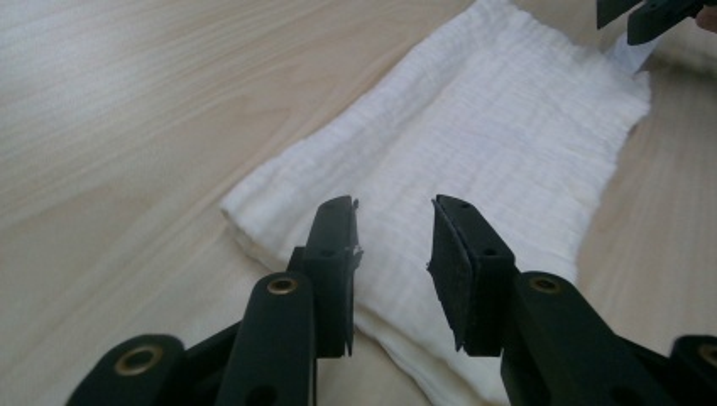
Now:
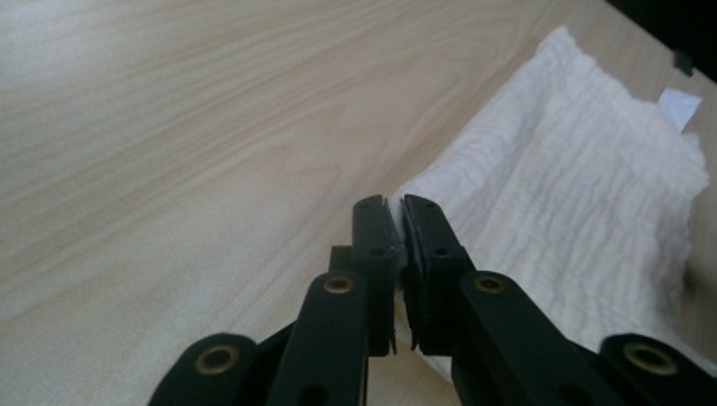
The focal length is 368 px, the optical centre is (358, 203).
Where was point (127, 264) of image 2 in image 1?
[121, 178]
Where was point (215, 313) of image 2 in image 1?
[185, 209]
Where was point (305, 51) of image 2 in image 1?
[264, 28]
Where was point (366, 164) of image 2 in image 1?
[313, 106]
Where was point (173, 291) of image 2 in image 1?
[154, 195]
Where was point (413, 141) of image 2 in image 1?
[357, 86]
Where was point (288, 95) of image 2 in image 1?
[248, 61]
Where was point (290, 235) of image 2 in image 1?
[246, 157]
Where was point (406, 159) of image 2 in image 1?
[350, 100]
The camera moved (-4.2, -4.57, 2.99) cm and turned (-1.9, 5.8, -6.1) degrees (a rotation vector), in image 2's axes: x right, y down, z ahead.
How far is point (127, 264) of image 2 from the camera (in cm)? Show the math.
Same point in image 1: (121, 178)
Lens distortion: small
Corrected for the turn = (121, 178) rotated by (1.9, -5.8, 6.1) degrees = (68, 134)
Parallax in y = 134 - 264 = -130 px
Pixels from centre = 134 - 203 = -69 px
Depth = (focal length * move down - pixels from centre * move ahead) / parallax = (368 * (-4.57) - (-69) * 2.99) / (-130) = (-1681.76 - (-206.31)) / (-130) = -1475.45 / (-130) = 11.3 cm
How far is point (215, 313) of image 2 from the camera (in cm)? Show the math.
Same point in image 1: (185, 209)
Lens distortion: small
Corrected for the turn = (185, 209) rotated by (1.9, -5.8, 6.1) degrees = (138, 175)
Parallax in y = 175 - 313 = -138 px
Pixels from centre = 175 - 203 = -28 px
Depth = (focal length * move down - pixels from centre * move ahead) / parallax = (368 * (-4.57) - (-28) * 2.99) / (-138) = (-1681.76 - (-83.72)) / (-138) = -1598.04 / (-138) = 11.6 cm
